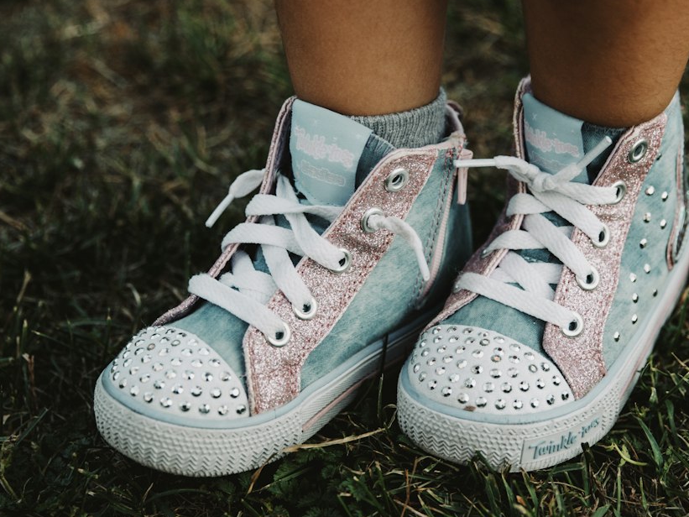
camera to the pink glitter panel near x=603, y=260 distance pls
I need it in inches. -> 19.1 inches
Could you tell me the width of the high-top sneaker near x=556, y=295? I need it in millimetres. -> 69 millimetres
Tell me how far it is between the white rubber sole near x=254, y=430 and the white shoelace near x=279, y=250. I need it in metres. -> 0.065 metres
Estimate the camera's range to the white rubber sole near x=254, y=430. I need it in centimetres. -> 47.3 centimetres
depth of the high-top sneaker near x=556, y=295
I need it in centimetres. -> 48.0 centimetres
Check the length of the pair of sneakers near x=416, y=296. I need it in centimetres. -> 21.7 centimetres
